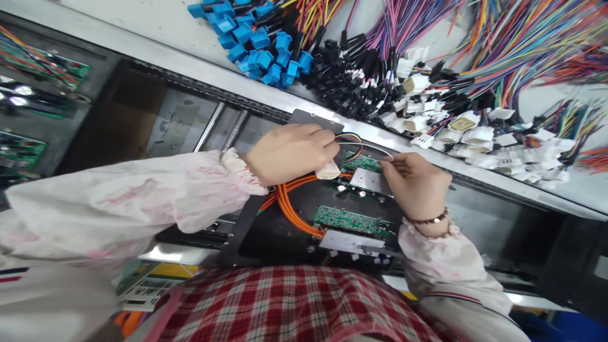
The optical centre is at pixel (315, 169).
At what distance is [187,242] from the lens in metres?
0.232

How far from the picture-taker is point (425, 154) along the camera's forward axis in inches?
11.42

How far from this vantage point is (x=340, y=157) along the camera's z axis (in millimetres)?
258

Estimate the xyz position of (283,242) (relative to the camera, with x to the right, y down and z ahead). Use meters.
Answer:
(-0.051, 0.155, 0.239)

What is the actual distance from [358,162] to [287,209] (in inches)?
6.27

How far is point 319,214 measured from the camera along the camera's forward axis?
261 mm

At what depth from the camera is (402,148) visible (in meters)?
0.278

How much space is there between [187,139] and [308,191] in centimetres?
29.4

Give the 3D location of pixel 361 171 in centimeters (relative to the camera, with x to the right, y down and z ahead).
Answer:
(7.2, 0.4, 23.5)

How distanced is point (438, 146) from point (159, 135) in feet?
1.792

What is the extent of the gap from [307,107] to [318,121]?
63 millimetres

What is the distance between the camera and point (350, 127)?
0.262m

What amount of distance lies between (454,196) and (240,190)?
1.930 feet

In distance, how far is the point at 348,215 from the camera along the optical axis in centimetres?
27.0

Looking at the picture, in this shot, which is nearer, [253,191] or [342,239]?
[253,191]

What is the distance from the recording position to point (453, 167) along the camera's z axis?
0.305 m

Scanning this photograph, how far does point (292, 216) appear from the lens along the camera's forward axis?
8.94 inches

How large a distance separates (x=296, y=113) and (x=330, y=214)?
220 mm

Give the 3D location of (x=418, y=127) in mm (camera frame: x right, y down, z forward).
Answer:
(160, -88, 232)
